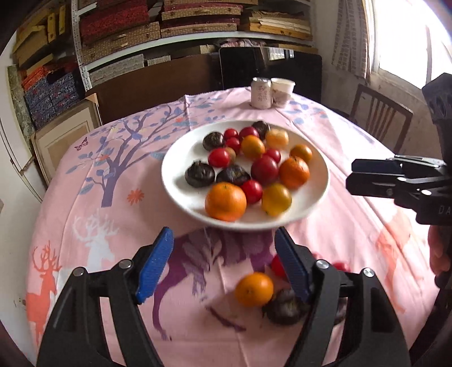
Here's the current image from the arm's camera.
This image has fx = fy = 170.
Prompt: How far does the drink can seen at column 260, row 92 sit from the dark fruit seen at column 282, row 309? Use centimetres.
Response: Approximately 49.9 centimetres.

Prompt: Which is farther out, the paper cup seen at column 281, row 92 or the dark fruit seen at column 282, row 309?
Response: The paper cup.

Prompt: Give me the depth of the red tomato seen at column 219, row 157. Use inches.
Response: Approximately 9.8 inches.

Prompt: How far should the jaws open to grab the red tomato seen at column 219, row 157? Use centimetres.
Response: Approximately 3.3 centimetres.

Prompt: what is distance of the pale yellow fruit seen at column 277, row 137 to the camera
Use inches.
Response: Approximately 11.3 inches.

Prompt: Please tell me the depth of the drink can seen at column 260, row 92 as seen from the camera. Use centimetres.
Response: Approximately 44.1 centimetres.

